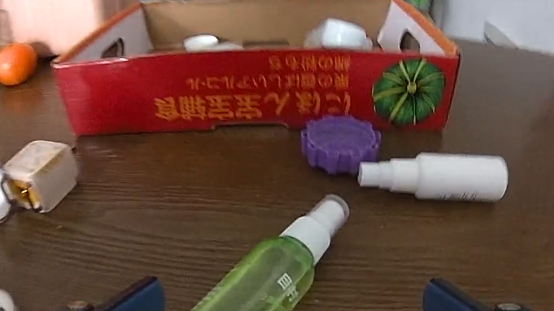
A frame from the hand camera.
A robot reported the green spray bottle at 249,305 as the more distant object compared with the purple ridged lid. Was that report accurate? no
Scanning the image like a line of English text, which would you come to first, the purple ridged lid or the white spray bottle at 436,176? the purple ridged lid
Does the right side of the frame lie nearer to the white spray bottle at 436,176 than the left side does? yes
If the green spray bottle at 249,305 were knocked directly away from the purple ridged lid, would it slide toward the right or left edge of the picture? left
